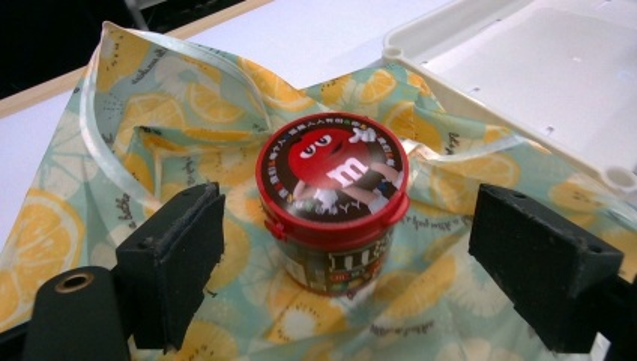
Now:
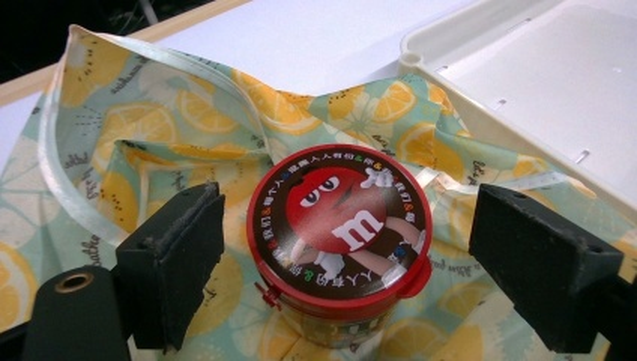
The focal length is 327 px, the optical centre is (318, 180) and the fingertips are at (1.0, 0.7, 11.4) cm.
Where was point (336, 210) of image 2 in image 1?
[329, 158]
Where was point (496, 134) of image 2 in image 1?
[469, 111]
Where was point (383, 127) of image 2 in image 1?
[370, 107]
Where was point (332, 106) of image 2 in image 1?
[324, 93]
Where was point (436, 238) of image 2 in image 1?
[420, 201]
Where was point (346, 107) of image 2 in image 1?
[336, 93]
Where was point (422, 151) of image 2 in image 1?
[404, 127]
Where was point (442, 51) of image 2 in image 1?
[422, 49]
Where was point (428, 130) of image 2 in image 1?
[408, 107]
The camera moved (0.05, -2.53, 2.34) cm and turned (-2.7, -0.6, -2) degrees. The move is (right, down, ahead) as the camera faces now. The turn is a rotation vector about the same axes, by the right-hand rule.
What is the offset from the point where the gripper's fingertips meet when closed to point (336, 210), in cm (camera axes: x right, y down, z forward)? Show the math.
Same point in image 1: (329, 158)
Lens distortion: small
With the camera's turn undone = (329, 158) rotated by (2.7, 0.6, 2) degrees = (334, 143)
Shift in y = 143 − 210 = -67 px
Pixels from centre = 143 − 180 = -37 px
Depth = (focal length × move down − pixels from centre × move ahead) ÷ shift = (327 × (-2.53) − (-37) × 2.34) ÷ (-67) = (-827.31 − (-86.58)) ÷ (-67) = -740.73 ÷ (-67) = 11.1 cm
Right of the camera = (x − centre x) × depth ÷ focal length = (336 − 318) × 11.1 ÷ 327 = 0.6 cm
Down from the camera = (y − centre y) × depth ÷ focal length = (210 − 180) × 11.1 ÷ 327 = 1.0 cm
Offset = (right, down, depth) − fingertips = (0.6, 1.0, 11.1) − (1.0, 0.7, 11.4) = (-0.4, 0.3, -0.3) cm
Is that point where the fingertips would close? yes
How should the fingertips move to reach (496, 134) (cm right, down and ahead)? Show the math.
Same point in image 1: (469, 111)
Lens distortion: small
With the camera's turn undone = (469, 111) rotated by (2.7, 0.6, 2) degrees = (477, 100)
Shift in y = 100 − 134 = -34 px
Pixels from centre = 100 − 180 = -80 px
Depth = (focal length × move down − pixels from centre × move ahead) ÷ shift = (327 × (-2.53) − (-80) × 2.34) ÷ (-34) = (-827.31 − (-187.2)) ÷ (-34) = -640.11 ÷ (-34) = 18.8 cm
Right of the camera = (x − centre x) × depth ÷ focal length = (496 − 318) × 18.8 ÷ 327 = 10.2 cm
Down from the camera = (y − centre y) × depth ÷ focal length = (134 − 180) × 18.8 ÷ 327 = -2.6 cm
Offset = (right, down, depth) − fingertips = (10.2, -2.6, 18.8) − (1.0, 0.7, 11.4) = (9.2, -3.3, 7.4) cm
Is that point where the fingertips would close? no
